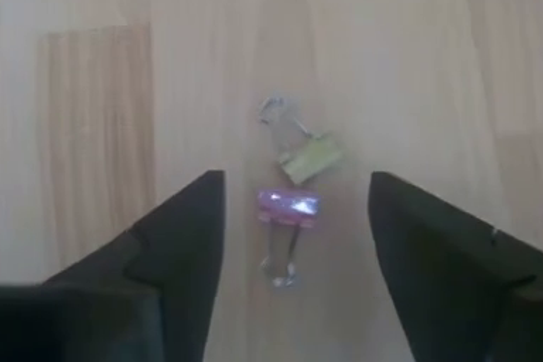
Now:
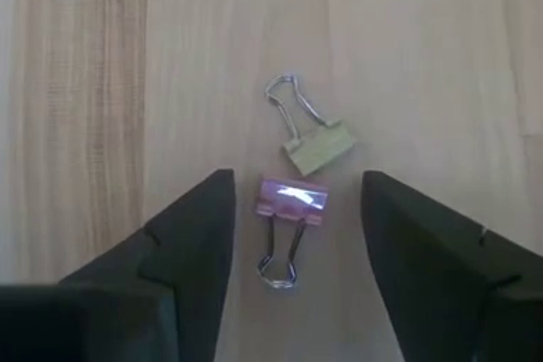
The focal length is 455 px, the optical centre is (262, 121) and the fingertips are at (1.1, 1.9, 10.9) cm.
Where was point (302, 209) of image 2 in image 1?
[296, 214]
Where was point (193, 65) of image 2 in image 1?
[191, 93]
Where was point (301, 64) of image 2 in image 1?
[288, 84]
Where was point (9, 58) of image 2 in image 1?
[39, 94]
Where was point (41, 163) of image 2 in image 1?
[69, 182]
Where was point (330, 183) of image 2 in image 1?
[320, 189]
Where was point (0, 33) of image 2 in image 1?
[31, 73]
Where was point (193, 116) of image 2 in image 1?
[195, 137]
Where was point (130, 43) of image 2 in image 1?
[138, 74]
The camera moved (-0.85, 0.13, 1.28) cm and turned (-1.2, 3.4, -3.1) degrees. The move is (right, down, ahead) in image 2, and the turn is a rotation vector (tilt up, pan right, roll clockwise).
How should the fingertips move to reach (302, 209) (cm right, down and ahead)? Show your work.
In image 1: (296, 214)
Lens distortion: small
Without the rotation = (296, 214) rotated by (1.2, -3.4, 3.1) degrees = (264, 205)
Shift in x = 264 - 302 = -38 px
Pixels from centre = 264 - 262 = 2 px
Depth = (focal length * move right - pixels from centre * move ahead) / shift = (455 * (-0.85) - 2 * 1.28) / (-38) = (-386.75 - 2.56) / (-38) = -389.31 / (-38) = 10.2 cm
Right of the camera = (x - centre x) * depth / focal length = (302 - 262) * 10.2 / 455 = 0.9 cm
Down from the camera = (y - centre y) * depth / focal length = (209 - 121) * 10.2 / 455 = 2.0 cm
Offset = (right, down, depth) - fingertips = (0.9, 2.0, 10.2) - (1.1, 1.9, 10.9) = (-0.2, 0.1, -0.7) cm
If I closed now, would that point be between the fingertips? yes
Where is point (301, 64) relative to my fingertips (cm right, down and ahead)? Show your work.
In image 1: (288, 84)
Lens distortion: small
Without the rotation = (288, 84) rotated by (1.2, -3.4, 3.1) degrees = (263, 75)
Shift in x = 263 - 301 = -38 px
Pixels from centre = 263 - 262 = 1 px
Depth = (focal length * move right - pixels from centre * move ahead) / shift = (455 * (-0.85) - 1 * 1.28) / (-38) = (-386.75 - 1.28) / (-38) = -388.03 / (-38) = 10.2 cm
Right of the camera = (x - centre x) * depth / focal length = (301 - 262) * 10.2 / 455 = 0.9 cm
Down from the camera = (y - centre y) * depth / focal length = (64 - 121) * 10.2 / 455 = -1.3 cm
Offset = (right, down, depth) - fingertips = (0.9, -1.3, 10.2) - (1.1, 1.9, 10.9) = (-0.2, -3.2, -0.7) cm
If I closed now, would that point be between the fingertips? no
